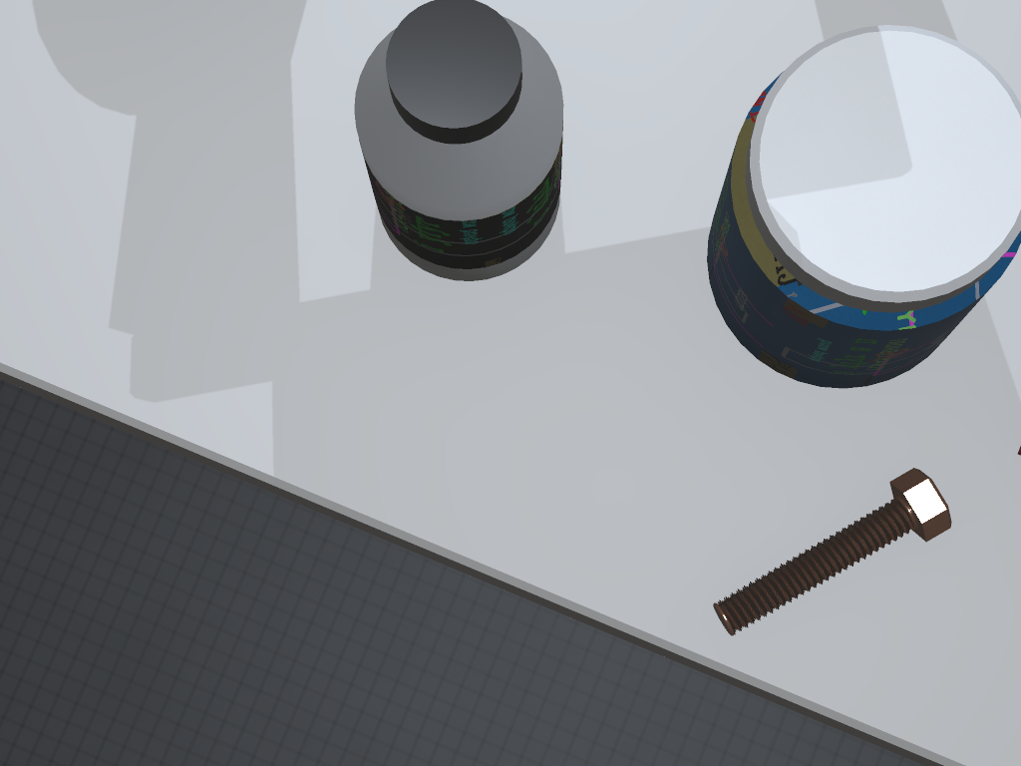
Query: please estimate depth for the bottle seen at (462, 139)
Answer in cm. Digits only.
Result: 52.8
Query: please estimate depth for the jar seen at (866, 205)
Answer in cm. Digits only.
Result: 52.5
Query: please estimate depth for the bolt seen at (842, 550)
Answer in cm. Digits only.
Result: 60.3
Query: please estimate depth for the point at (910, 349)
Answer in cm. Digits only.
Result: 57.3
